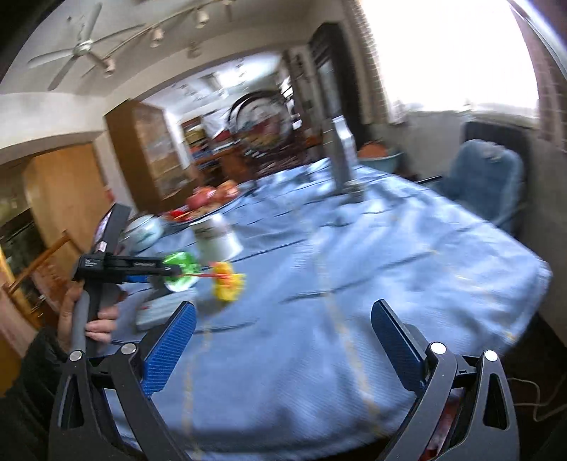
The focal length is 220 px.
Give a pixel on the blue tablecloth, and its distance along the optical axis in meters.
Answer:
(354, 283), 0.251 meters

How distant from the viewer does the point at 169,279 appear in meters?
0.294

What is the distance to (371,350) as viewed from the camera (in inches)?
6.27

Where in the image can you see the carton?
[163,308]

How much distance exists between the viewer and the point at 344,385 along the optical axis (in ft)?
0.459

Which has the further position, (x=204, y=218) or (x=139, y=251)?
(x=139, y=251)

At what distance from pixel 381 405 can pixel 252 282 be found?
23.8cm

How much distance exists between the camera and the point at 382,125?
1.481m

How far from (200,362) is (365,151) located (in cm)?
156.0

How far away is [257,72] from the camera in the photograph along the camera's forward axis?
10.969 ft

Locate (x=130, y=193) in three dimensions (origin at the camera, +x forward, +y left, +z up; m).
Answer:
(2.195, 1.953, 0.603)

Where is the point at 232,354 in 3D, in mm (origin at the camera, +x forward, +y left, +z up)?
(194, 54, -114)

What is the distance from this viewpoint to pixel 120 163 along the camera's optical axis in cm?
199.6

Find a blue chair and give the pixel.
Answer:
(486, 181)

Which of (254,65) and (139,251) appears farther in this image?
(254,65)

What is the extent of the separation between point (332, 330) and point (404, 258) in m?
0.144

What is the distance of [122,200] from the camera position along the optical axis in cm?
219.9

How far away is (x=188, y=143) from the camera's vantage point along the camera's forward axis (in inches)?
184.60

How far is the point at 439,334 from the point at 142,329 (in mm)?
383

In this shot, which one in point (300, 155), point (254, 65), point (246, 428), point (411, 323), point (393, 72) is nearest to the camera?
point (246, 428)
